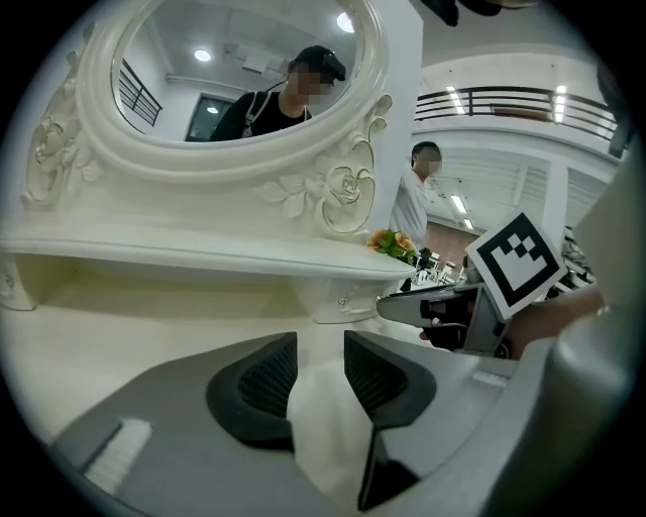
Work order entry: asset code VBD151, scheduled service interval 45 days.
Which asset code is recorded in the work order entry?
The recorded asset code is VBD151.
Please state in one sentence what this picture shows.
The picture shows a gripper in front of an ornate white dressing table with a mirror, in which a person wearing a dark cap is reflected.
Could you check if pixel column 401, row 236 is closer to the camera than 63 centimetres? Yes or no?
Yes.
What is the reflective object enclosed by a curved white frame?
It is a mirror.
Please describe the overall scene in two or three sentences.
A gripper with dark, ridged fingertips is positioned before a white piece of furniture with carved floral decoration and a framed mirror. To the right are a cluster of orange and yellow flowers, a second device bearing a black-and-white square marker, and a person in a white top. The background shows a bright interior with an upper level bordered by a dark railing.
